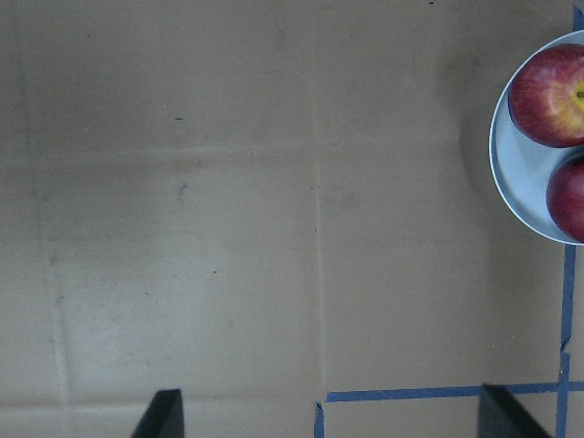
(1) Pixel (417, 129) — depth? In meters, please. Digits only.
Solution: 0.429
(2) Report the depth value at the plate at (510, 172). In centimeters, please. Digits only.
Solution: 42.8
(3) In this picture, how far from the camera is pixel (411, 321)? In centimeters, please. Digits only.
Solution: 45.0
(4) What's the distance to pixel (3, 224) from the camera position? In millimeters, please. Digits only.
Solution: 437
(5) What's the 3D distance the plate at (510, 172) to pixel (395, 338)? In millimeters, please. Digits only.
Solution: 182
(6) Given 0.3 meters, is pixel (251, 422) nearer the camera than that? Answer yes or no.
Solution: no
